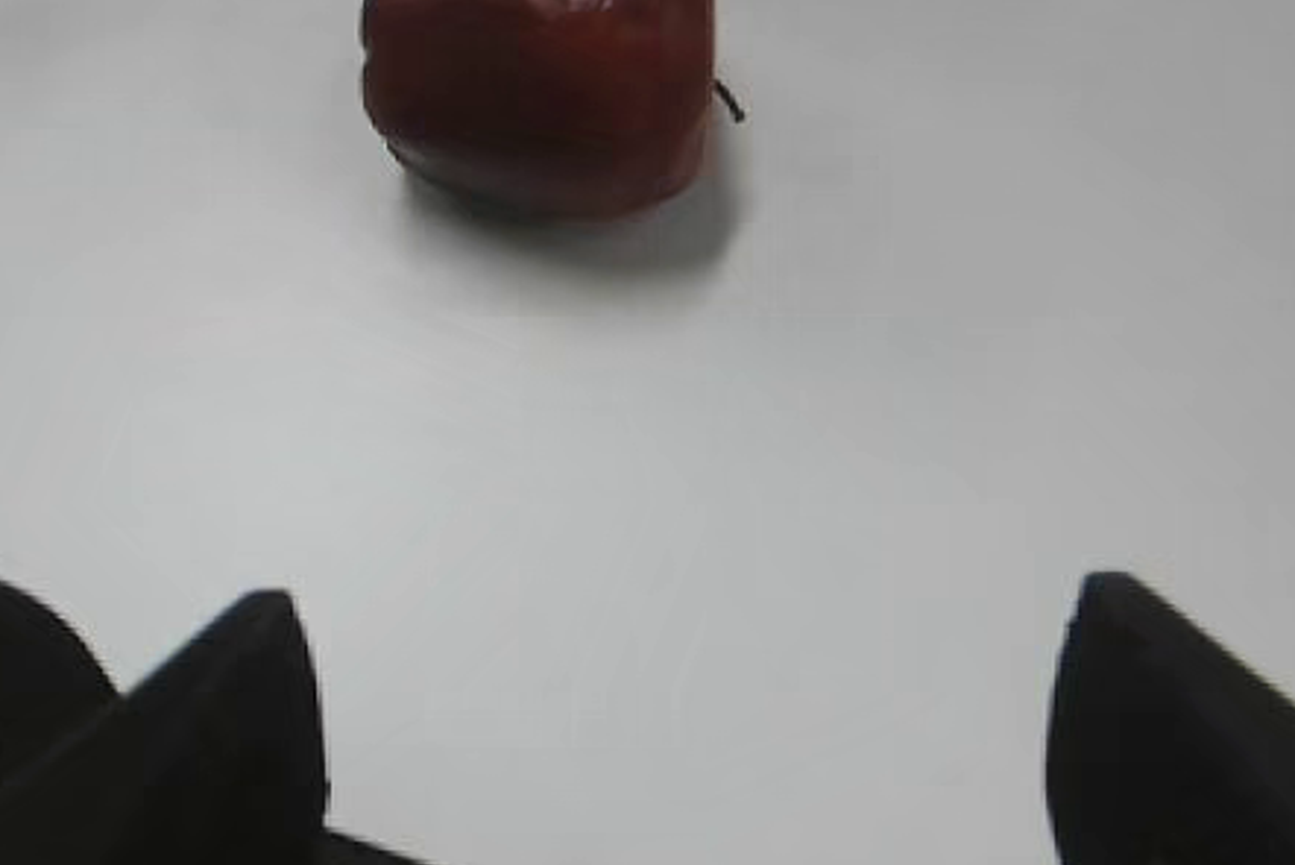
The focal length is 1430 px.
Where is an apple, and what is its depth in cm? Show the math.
Position in the image: (546, 48)
Edges: (368, 115), (715, 28)
Size in the image = √((715 - 368)² + (115 - 28)²) = 358 px
Real size ≈ 7.3 cm
Distance from the camera = focal length · real size / size in the image = 1430 · 7.3 / 358 = 29.2 cm
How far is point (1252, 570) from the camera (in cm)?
31.6
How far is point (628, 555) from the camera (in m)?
0.301
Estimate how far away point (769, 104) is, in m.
0.349
